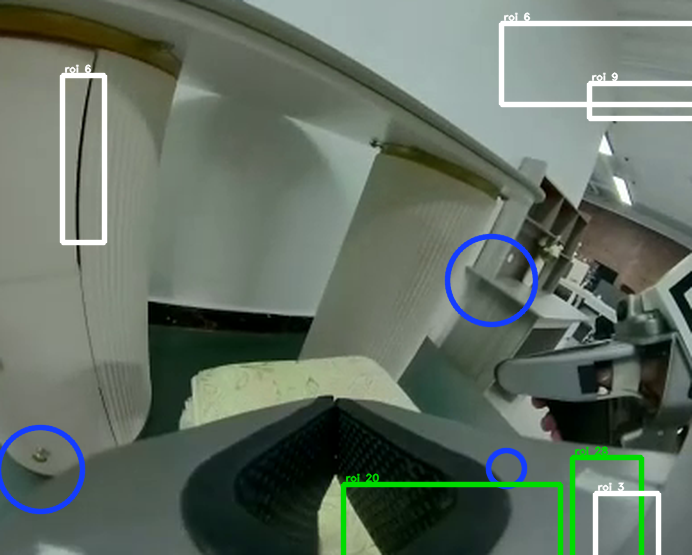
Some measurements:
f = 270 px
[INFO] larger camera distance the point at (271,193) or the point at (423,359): The point at (423,359)
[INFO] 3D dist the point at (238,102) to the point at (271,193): 275 millimeters
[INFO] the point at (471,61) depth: 796 millimeters
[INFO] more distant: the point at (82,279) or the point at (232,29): The point at (82,279)
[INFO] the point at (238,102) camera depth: 601 millimeters
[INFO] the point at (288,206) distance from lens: 806 millimeters
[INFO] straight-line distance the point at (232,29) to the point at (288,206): 651 millimeters
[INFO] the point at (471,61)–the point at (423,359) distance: 1315 millimeters
